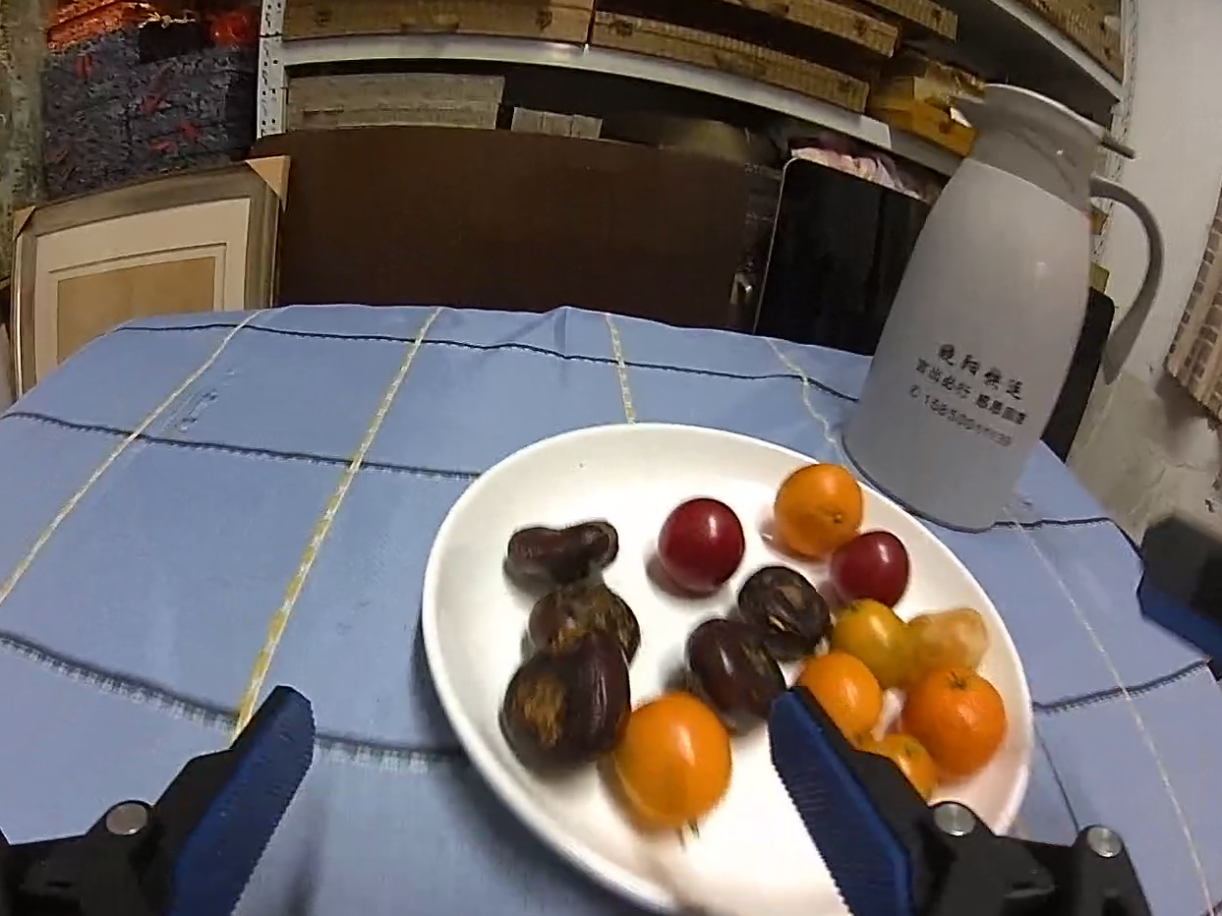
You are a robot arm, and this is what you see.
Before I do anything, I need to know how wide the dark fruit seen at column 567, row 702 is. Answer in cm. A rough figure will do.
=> Close to 4 cm.
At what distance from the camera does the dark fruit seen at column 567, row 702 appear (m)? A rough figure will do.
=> 0.16 m or so.
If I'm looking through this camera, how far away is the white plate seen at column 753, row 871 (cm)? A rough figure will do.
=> The camera is 16 cm from the white plate seen at column 753, row 871.
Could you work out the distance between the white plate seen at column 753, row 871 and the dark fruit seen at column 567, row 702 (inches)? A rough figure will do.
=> approx 3 in
